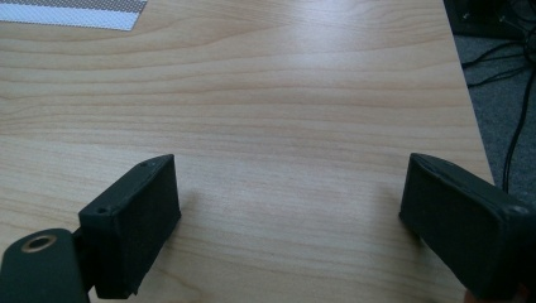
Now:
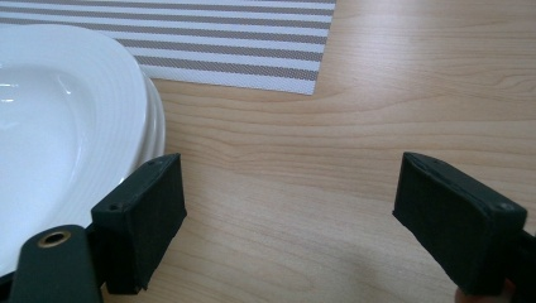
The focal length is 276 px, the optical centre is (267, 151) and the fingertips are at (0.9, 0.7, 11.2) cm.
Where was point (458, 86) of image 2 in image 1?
[305, 14]
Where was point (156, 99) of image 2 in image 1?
out of view
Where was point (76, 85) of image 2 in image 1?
out of view
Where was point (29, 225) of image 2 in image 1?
out of view
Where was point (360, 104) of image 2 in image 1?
[187, 39]
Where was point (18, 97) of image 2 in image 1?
out of view
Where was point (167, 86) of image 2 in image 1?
out of view
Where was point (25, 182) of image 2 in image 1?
out of view
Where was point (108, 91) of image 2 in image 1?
out of view
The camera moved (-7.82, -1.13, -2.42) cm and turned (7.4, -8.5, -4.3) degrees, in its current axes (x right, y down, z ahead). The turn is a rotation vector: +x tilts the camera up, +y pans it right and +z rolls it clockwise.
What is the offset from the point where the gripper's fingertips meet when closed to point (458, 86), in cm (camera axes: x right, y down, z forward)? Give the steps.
Match in image 1: (305, 14)
Lens distortion: small
With the camera's turn undone = (305, 14) rotated by (-7.4, 8.5, 4.3) degrees = (354, 57)
Shift in x = 354 − 458 = -104 px
Pixels from centre = 354 − 267 = 87 px
Depth = (focal length × move right − pixels from centre × move ahead) / shift = (276 × (-7.82) − 87 × (-2.42)) / (-104) = (-2158.32 − (-210.54)) / (-104) = -1947.78 / (-104) = 18.7 cm
Right of the camera = (x − centre x) × depth / focal length = (458 − 267) × 18.7 / 276 = 12.9 cm
Down from the camera = (y − centre y) × depth / focal length = (86 − 151) × 18.7 / 276 = -4.4 cm
Offset = (right, down, depth) − fingertips = (12.9, -4.4, 18.7) − (0.9, 0.7, 11.2) = (12.0, -5.1, 7.5) cm
Would closing now pinch that exact spot? no
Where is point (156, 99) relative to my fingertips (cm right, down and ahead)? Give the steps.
Match in image 1: out of view, so can't triangulate
Depth by eye ≈ 14.0 cm
Right of the camera = (x − centre x) × depth / focal length = (156 − 267) × 14.0 / 276 = -5.6 cm
Down from the camera = (y − centre y) × depth / focal length = (99 − 151) × 14.0 / 276 = -2.6 cm
Offset = (right, down, depth) − fingertips = (-5.6, -2.6, 14.0) − (0.9, 0.7, 11.2) = (-6.5, -3.3, 2.8) cm
Would closing now pinch that exact spot? no
